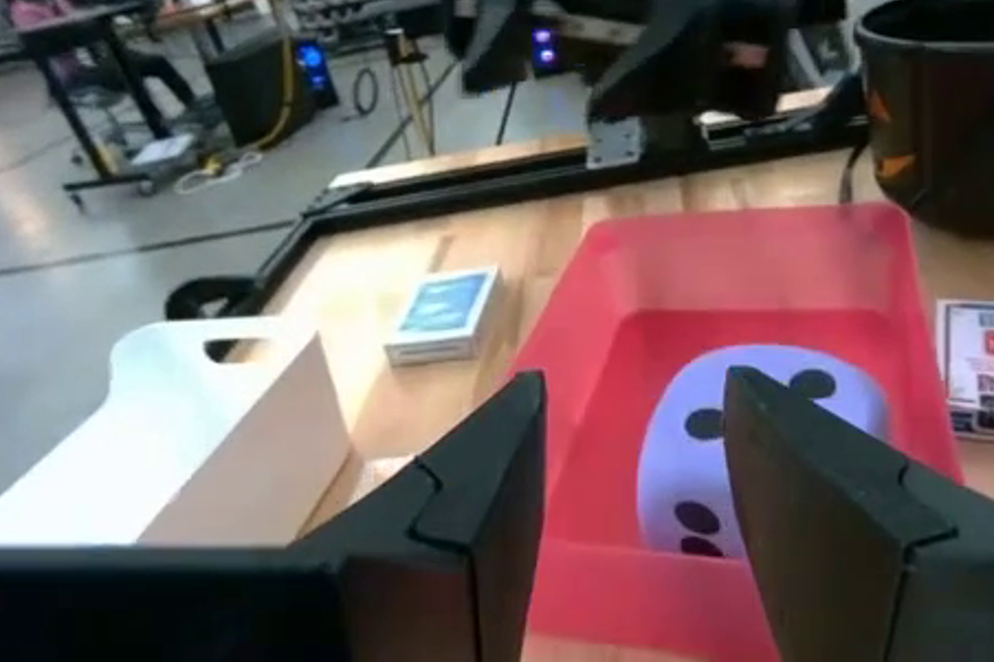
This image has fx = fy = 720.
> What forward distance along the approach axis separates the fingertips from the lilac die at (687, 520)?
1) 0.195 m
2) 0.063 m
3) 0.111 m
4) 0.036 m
3
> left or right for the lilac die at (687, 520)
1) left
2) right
2
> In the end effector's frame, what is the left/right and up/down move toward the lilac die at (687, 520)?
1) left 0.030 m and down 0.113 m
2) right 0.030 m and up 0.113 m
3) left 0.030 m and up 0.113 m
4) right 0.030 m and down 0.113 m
4
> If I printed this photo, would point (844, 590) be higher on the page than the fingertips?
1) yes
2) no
2
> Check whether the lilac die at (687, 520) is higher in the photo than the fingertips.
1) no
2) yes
1
